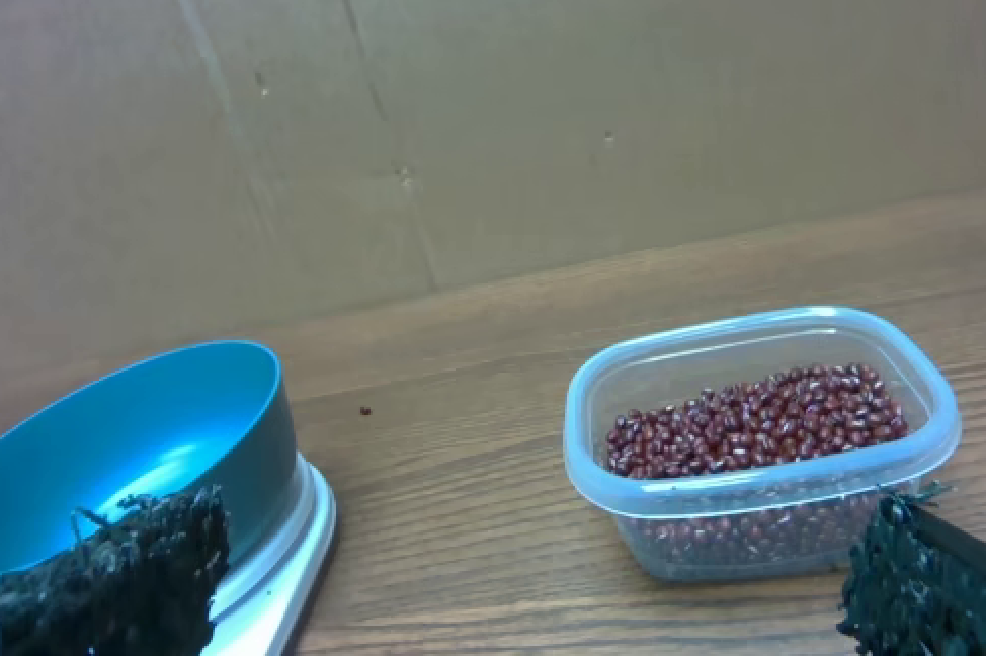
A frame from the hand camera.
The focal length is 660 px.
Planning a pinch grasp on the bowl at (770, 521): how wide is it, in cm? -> approx. 15.2 centimeters
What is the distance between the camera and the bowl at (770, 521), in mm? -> approx. 253 millimeters
